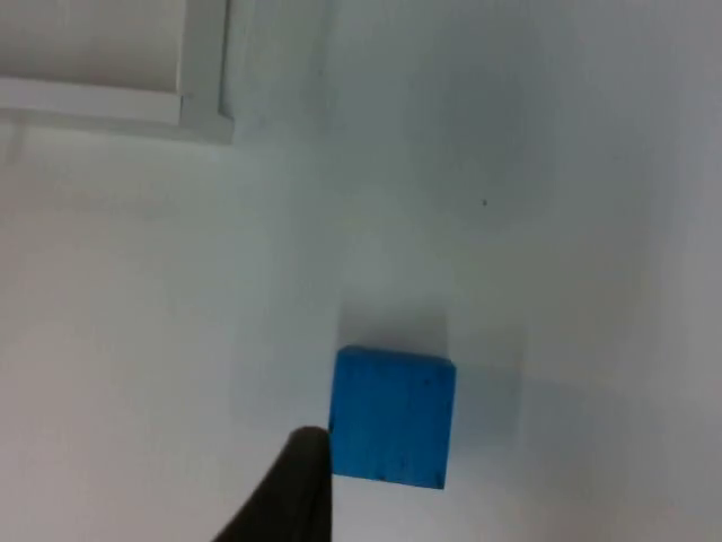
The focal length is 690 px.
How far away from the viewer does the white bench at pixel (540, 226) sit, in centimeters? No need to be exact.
Around 33 centimeters.
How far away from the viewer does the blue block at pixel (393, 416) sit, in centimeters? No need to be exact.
Around 28 centimeters.
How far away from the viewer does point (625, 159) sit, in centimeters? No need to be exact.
Around 32 centimeters.
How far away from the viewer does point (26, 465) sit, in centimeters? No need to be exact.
Around 33 centimeters.
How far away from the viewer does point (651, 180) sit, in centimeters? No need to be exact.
Around 32 centimeters.
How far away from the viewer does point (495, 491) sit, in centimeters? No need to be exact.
Around 32 centimeters.
